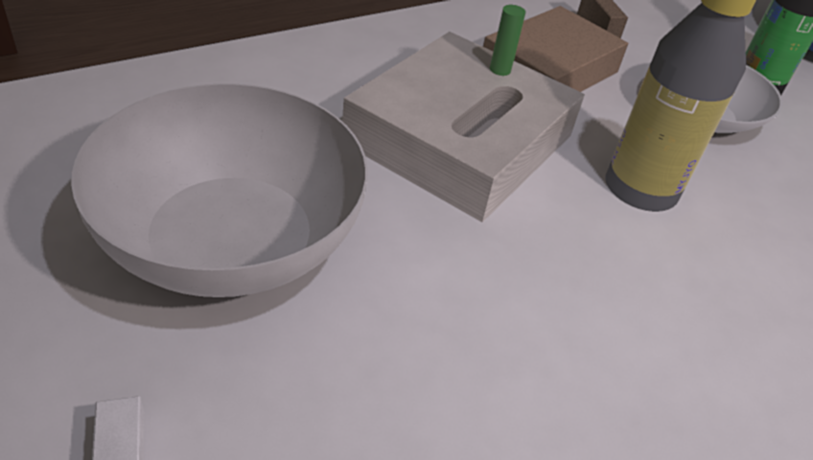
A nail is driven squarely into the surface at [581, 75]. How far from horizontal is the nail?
0 degrees
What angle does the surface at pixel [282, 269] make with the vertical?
7 degrees
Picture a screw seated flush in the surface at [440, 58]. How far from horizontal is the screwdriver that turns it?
90 degrees
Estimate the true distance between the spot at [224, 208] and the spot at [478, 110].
20 cm
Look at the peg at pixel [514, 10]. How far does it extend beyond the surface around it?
5 cm
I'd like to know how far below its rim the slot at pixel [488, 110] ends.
3 cm
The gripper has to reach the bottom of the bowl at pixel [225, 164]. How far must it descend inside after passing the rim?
5 cm
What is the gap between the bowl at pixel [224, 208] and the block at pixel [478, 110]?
4 cm
